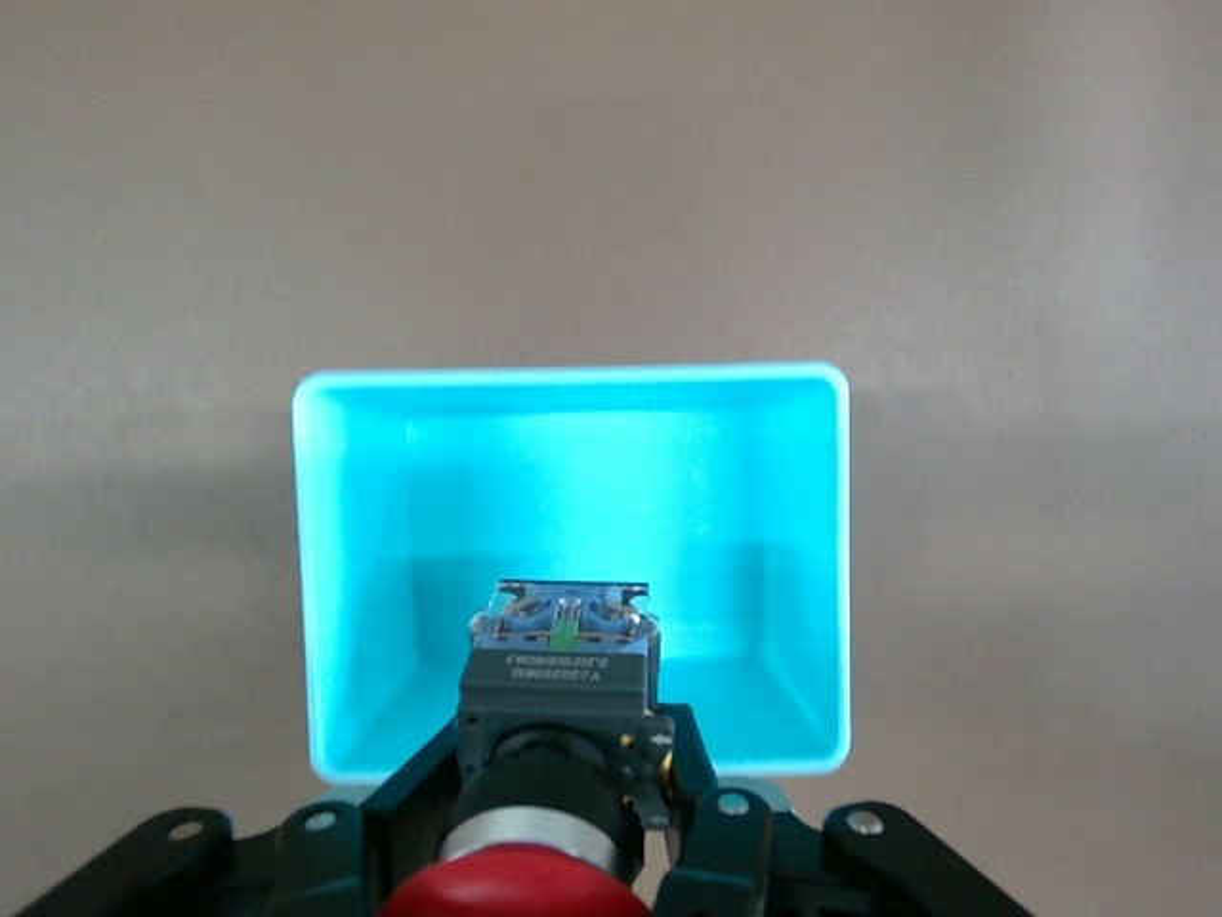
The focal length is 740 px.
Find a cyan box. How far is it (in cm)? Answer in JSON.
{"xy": [694, 482], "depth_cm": 26.1}
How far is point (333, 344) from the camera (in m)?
0.256
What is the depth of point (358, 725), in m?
0.213
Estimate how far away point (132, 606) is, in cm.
26.1
